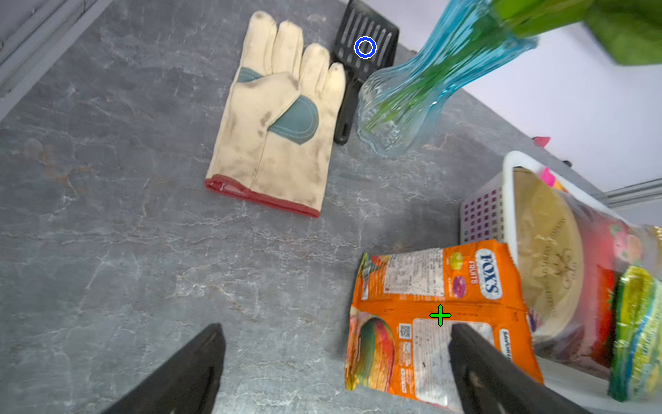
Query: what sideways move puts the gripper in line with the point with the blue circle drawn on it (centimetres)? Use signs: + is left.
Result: -5.1
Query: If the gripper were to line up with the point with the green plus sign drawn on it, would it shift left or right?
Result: right
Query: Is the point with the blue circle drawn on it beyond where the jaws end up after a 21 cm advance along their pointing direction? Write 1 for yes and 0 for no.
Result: 1
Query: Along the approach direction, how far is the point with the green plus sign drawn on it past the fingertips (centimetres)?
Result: 7.5
